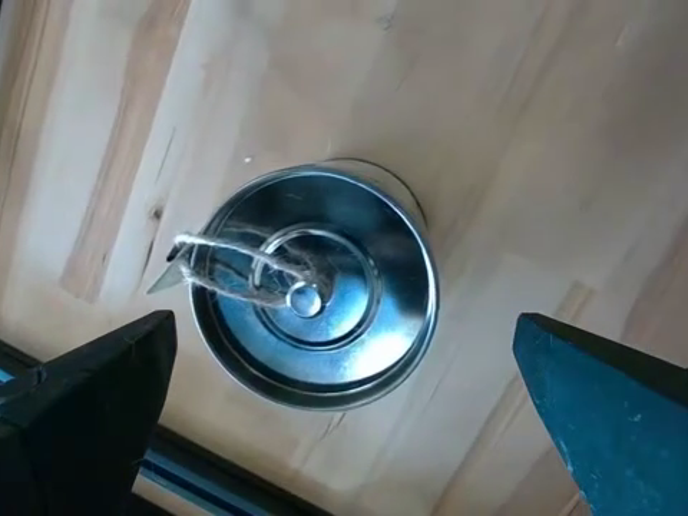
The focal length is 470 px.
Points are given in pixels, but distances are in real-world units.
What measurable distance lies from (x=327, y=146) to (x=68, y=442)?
175mm

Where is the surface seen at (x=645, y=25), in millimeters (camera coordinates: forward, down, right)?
(192, -92, 118)

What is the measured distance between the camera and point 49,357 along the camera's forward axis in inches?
10.39

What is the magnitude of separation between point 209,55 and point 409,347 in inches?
6.51

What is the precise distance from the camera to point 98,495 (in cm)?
7.2

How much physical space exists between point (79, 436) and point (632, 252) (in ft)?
0.723

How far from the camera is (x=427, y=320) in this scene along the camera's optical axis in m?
0.139

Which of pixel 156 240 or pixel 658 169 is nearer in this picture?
pixel 658 169

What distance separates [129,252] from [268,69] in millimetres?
120

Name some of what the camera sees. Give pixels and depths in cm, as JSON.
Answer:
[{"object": "silver metal candle stick holder", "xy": [318, 304], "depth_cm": 13.8}, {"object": "pale wooden table", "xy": [533, 158], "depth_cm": 20.7}]

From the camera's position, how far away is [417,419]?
9.45 inches

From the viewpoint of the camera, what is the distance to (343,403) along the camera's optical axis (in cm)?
14.9

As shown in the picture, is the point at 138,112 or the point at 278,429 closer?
the point at 138,112

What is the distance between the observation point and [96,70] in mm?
224

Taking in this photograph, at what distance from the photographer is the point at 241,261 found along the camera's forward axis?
0.141 metres

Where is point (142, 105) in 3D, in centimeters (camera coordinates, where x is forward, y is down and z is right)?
(22.5, -7.6, -10.1)

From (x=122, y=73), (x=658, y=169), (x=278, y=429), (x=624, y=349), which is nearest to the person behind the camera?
(x=624, y=349)

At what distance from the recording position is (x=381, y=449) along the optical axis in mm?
246
